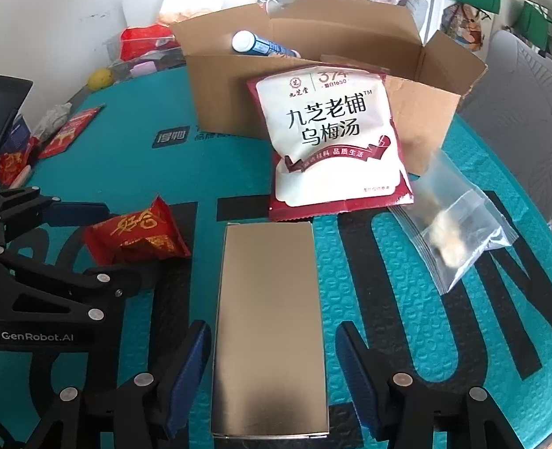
Operator: nearer the camera? the spot at pixel 261,316 or the spot at pixel 331,177
Robot: The spot at pixel 261,316.
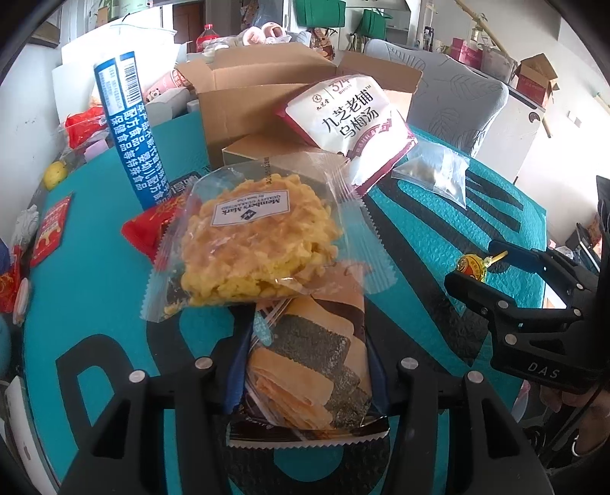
Operator: nearer the camera? the spot at pixel 225,154 or the spot at pixel 447,308
Robot: The spot at pixel 447,308.
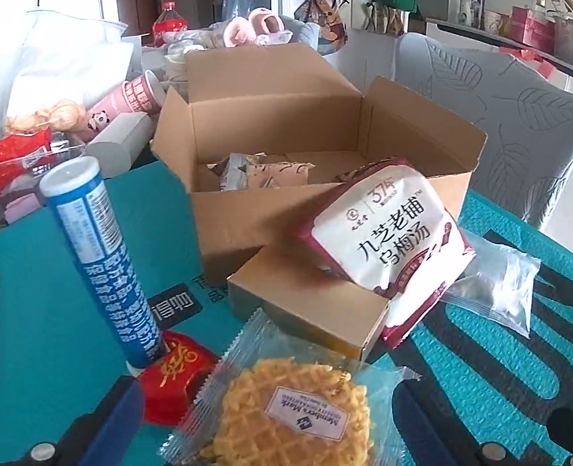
Operator: nearer the camera? the spot at pixel 450,308 or the spot at pixel 37,176
Robot: The spot at pixel 450,308.
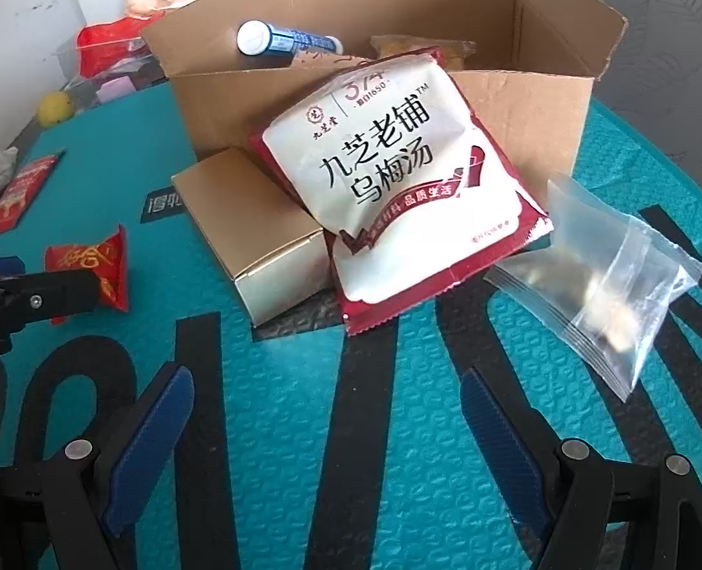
Operator: nearer the camera? the spot at pixel 596,514 or the spot at pixel 73,73
Robot: The spot at pixel 596,514.
